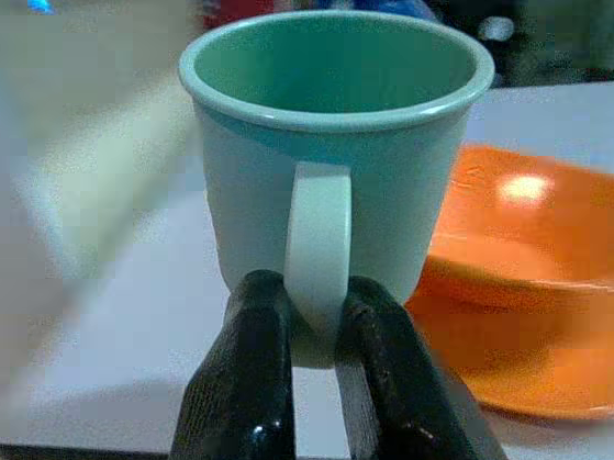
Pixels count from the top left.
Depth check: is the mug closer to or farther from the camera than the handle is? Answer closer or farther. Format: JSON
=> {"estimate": "farther"}
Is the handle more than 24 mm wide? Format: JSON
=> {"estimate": false}
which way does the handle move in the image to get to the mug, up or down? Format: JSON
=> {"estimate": "up"}
